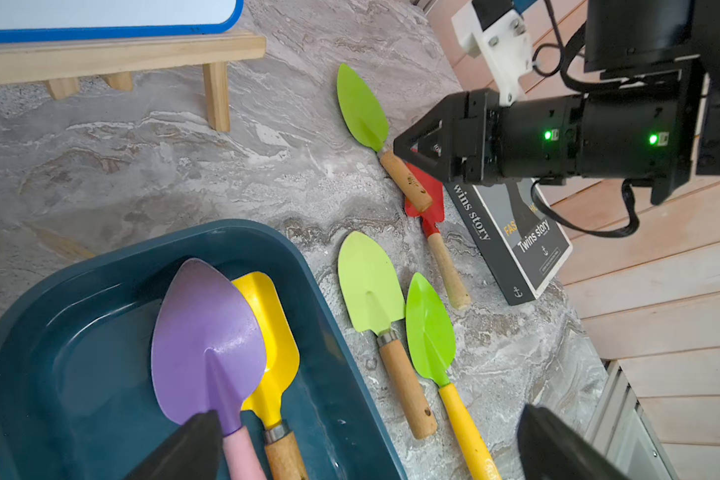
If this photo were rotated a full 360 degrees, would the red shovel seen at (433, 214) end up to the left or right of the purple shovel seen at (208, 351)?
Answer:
right
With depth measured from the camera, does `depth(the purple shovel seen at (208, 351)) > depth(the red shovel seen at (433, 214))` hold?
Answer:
no
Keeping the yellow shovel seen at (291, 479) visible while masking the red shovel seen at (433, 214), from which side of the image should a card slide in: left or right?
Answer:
right
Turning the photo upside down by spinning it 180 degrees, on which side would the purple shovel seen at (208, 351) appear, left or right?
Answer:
right
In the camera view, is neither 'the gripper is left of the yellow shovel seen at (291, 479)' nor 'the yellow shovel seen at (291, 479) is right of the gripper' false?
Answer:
no
